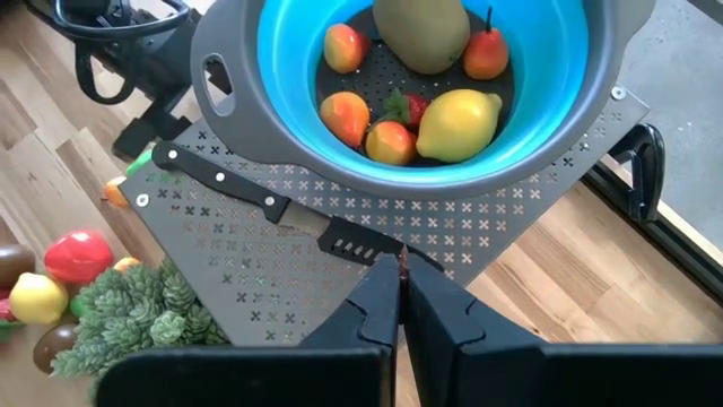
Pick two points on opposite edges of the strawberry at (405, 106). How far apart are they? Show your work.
Physical size ≈ 1.9 cm
Opposite edges: (400, 122), (409, 94)
Apparent size = sqrt((409 - 400)^2 + (122 - 94)^2) = 29 px
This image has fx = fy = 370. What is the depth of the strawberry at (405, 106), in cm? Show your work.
Distance from the camera = focal length * physical size / apparent size = 370 * 1.9 / 29 = 24.2 cm
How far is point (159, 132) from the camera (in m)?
0.33
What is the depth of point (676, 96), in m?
1.28
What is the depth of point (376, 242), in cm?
23.7
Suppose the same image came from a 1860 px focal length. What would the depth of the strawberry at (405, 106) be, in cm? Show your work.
Distance from the camera = focal length * physical size / apparent size = 1860 * 1.9 / 29 = 121.9 cm
